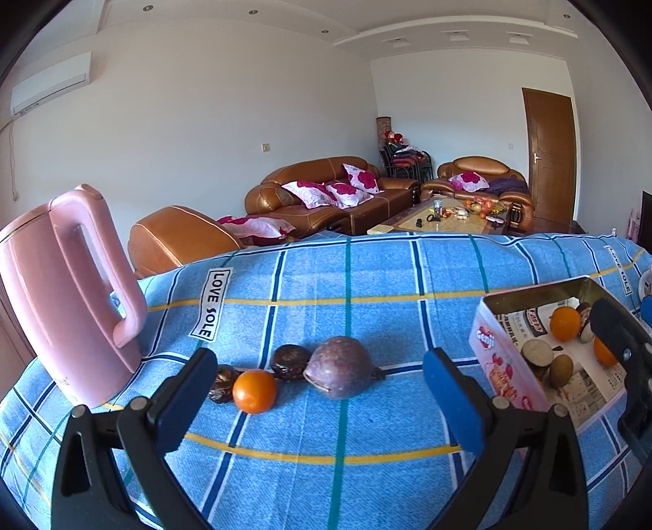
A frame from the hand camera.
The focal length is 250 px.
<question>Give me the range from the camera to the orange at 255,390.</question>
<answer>0.165 m</answer>
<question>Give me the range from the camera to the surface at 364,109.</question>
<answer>3.376 m</answer>
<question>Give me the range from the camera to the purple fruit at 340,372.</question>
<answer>0.160 m</answer>
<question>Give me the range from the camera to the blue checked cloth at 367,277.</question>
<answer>0.263 m</answer>
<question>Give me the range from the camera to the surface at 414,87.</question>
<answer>3.054 m</answer>
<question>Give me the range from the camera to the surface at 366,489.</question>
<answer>0.110 m</answer>
